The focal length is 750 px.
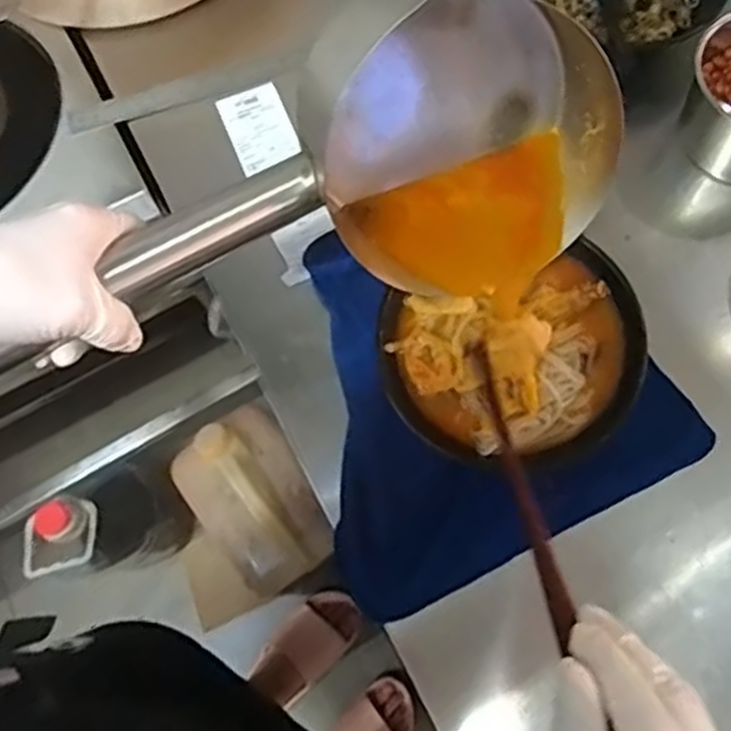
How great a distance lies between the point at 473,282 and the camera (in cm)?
52.1

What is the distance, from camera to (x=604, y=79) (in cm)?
46.0

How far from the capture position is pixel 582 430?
1.752 ft

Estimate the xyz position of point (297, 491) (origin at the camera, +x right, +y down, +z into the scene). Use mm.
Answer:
(-83, 165, 1097)

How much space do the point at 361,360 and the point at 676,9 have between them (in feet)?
1.446

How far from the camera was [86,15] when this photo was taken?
73.8cm

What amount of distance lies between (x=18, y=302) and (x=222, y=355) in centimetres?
112.9

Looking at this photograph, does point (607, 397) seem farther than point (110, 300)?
Yes

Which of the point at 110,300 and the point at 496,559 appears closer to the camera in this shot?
the point at 110,300

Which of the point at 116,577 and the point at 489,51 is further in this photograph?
the point at 116,577

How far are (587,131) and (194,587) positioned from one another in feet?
3.662

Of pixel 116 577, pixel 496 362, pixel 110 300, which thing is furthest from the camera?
pixel 116 577

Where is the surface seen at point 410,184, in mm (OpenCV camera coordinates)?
(34, -132, 537)

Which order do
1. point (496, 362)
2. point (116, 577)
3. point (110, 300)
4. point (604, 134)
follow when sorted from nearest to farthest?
point (110, 300) → point (604, 134) → point (496, 362) → point (116, 577)

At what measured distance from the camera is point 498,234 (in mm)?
521

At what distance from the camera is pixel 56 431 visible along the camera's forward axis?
1.499 metres

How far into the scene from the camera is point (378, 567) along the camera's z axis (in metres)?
0.566

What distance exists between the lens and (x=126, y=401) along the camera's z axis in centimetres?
151.1

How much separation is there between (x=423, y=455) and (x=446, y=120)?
24.5 cm

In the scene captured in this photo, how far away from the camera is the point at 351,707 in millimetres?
1290

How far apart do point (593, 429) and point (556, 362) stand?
5.3cm

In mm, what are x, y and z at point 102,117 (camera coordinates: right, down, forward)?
(-240, -233, 718)

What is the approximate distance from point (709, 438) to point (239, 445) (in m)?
0.696
